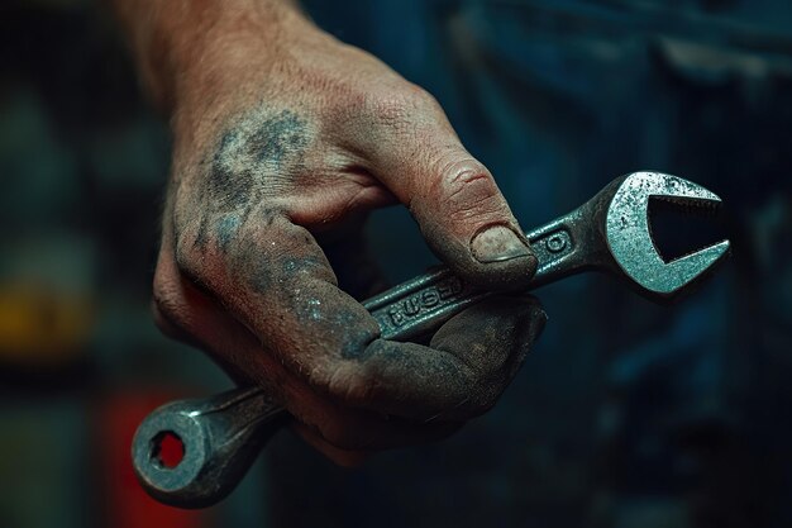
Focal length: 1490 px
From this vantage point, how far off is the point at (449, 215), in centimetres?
Around 42.3 centimetres.
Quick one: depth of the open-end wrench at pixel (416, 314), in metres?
Somewhere near 0.442 metres.
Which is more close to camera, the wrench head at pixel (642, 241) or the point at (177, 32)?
The wrench head at pixel (642, 241) is nearer the lens.
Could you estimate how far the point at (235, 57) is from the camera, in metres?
The depth is 0.492 metres.
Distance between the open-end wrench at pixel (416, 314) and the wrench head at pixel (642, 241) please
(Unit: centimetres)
They're about 7.0 centimetres apart.
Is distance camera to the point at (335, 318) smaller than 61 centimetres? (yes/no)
Yes.
